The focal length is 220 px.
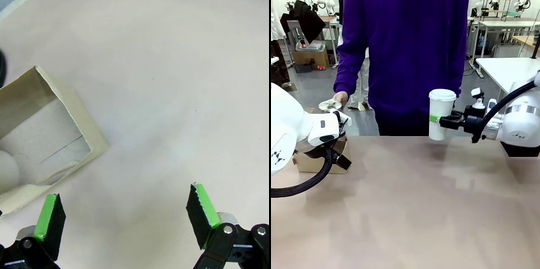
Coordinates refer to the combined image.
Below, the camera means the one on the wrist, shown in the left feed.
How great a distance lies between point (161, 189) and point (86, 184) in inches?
3.27

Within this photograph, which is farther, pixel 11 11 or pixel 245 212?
pixel 11 11

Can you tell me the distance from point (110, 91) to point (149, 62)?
57 mm

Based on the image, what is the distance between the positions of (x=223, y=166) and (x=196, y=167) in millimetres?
33

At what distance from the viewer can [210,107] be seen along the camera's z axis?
237 mm

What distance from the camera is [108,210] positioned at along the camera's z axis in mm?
230

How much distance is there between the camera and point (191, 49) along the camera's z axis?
0.799ft

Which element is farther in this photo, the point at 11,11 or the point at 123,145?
the point at 11,11

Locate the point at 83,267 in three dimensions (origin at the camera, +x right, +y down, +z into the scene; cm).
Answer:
(-5.8, 16.1, 22.4)

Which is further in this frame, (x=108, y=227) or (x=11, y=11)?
(x=11, y=11)

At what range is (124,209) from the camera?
9.06 inches

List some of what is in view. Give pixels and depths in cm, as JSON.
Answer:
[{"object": "carrier", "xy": [23, 144], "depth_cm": 24.0}]

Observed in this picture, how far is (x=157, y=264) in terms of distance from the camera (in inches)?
8.76

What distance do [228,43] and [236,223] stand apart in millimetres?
224

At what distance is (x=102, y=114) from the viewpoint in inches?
9.46

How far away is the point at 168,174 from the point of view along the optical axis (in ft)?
0.76

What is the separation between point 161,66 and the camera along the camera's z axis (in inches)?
9.56

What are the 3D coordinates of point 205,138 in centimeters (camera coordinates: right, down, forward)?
(7.8, 0.4, 23.4)
